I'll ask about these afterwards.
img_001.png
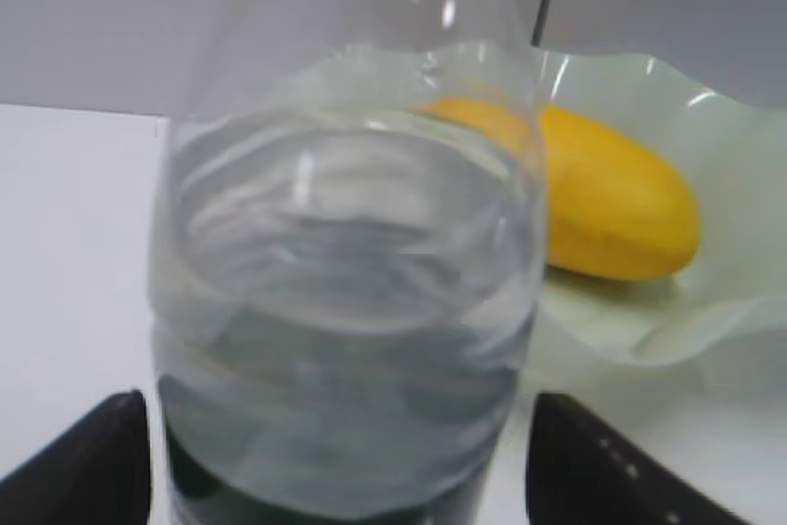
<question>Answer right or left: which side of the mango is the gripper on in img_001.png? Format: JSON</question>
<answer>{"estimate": "left"}</answer>
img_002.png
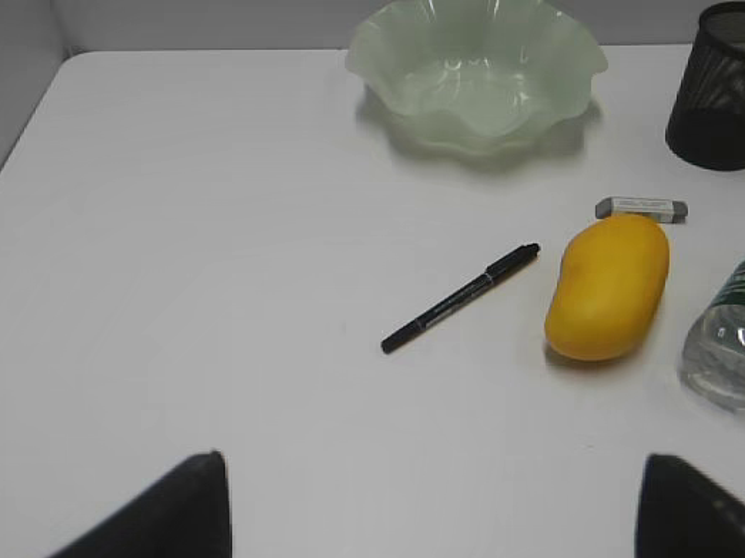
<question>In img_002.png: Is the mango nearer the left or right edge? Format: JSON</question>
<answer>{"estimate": "right"}</answer>
